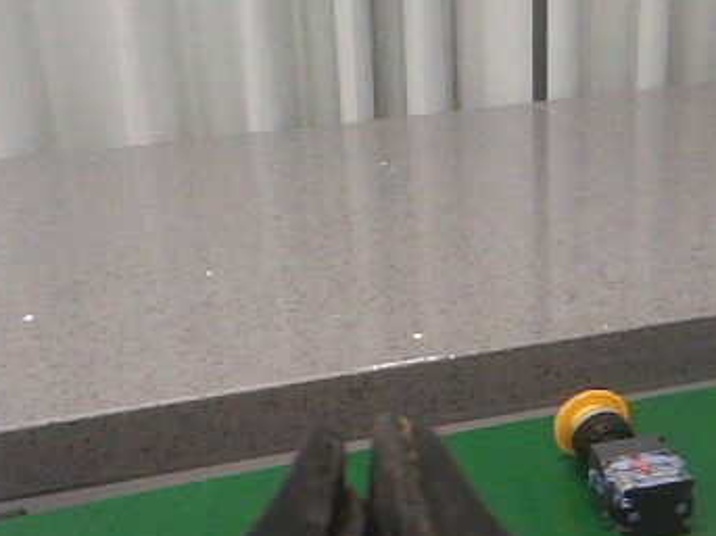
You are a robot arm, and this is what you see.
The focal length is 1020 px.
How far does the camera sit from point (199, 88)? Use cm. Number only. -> 116.3
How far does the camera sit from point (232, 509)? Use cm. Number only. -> 49.2
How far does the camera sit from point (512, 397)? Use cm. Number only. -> 59.2
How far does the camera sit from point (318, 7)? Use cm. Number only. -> 116.2
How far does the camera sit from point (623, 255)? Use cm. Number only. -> 71.0
